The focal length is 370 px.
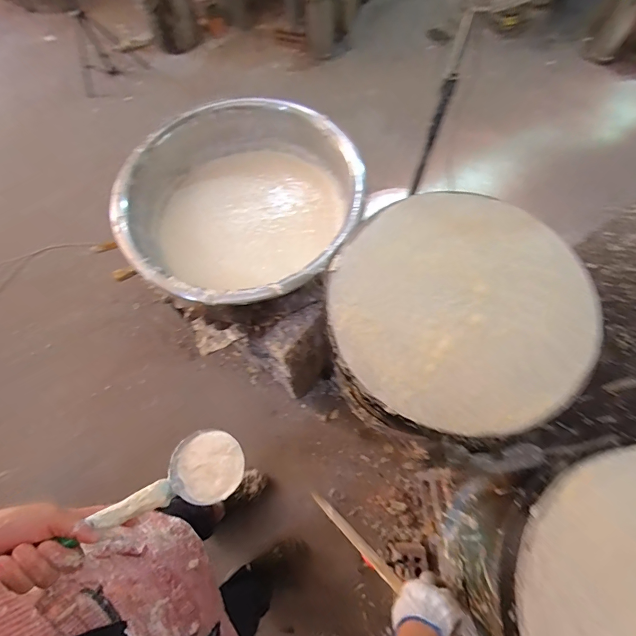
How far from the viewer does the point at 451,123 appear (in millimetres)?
1040

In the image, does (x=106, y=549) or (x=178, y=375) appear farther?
(x=178, y=375)

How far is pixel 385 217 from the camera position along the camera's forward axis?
1.885 feet

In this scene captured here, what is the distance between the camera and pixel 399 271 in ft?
1.79

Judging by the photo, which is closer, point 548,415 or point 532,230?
point 548,415

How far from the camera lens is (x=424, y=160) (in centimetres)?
119.5

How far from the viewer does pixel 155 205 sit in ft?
2.73

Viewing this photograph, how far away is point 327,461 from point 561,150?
156.4cm

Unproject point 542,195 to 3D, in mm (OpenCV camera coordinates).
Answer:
(887, -485, 1468)

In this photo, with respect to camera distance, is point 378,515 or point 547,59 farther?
point 547,59

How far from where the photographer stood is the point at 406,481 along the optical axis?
47.23 inches

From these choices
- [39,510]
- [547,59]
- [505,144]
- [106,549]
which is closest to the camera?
[39,510]

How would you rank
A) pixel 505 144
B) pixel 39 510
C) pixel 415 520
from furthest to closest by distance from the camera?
pixel 505 144, pixel 415 520, pixel 39 510

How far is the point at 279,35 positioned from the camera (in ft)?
6.62

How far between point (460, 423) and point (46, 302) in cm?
161.5

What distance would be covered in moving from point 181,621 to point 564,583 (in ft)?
1.57

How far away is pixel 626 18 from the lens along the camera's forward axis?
5.030ft

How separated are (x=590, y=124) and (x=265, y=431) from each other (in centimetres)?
186.8

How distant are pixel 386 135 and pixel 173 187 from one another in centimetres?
195.9

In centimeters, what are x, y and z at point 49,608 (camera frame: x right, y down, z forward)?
(-26.7, 28.9, 36.9)

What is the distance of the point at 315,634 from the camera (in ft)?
3.42

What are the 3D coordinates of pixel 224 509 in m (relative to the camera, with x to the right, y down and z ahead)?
(-0.278, 0.567, 1.103)

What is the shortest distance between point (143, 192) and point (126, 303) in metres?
0.84
